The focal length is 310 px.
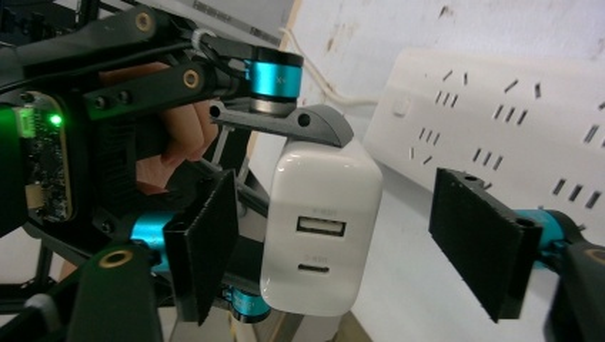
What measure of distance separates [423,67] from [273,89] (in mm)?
176

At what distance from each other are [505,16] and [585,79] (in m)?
0.090

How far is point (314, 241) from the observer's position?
0.068m

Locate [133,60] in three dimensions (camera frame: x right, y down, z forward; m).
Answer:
(-0.047, -0.031, 0.086)

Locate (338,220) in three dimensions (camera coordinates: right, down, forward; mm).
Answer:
(8, 11, 66)

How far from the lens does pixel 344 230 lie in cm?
6.6

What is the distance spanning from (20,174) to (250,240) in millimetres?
71

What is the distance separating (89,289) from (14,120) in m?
0.060

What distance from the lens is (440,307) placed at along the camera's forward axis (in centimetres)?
20.2

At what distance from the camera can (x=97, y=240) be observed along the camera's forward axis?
0.103m

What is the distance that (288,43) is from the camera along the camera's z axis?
1.654 feet

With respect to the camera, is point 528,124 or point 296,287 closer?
point 296,287

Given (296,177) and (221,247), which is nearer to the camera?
(296,177)

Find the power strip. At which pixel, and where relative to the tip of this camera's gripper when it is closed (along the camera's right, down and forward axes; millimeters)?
[501,107], offset (97, -40, 51)

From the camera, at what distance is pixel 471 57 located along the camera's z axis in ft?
0.606

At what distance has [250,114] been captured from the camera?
2.98 inches

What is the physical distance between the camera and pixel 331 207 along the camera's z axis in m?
0.065

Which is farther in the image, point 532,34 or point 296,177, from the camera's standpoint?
point 532,34
